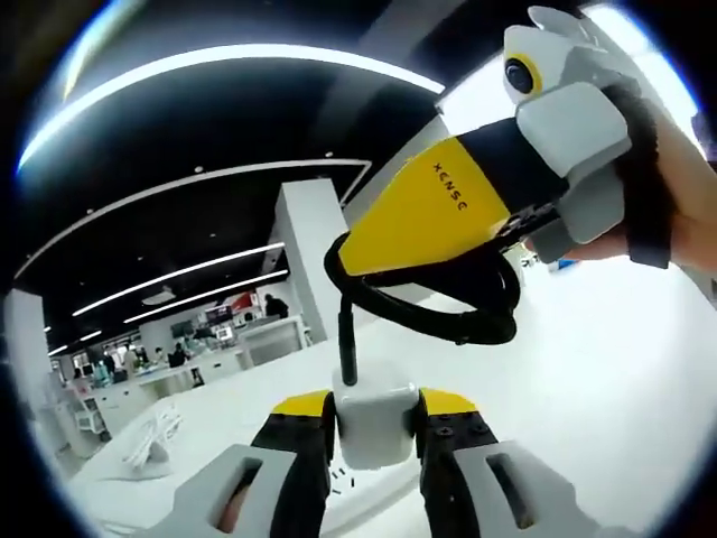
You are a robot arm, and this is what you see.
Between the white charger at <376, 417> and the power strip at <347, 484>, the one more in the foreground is the white charger.
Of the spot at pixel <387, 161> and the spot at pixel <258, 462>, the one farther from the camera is the spot at pixel <387, 161>.
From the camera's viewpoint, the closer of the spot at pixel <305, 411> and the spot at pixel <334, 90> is the spot at pixel <305, 411>.
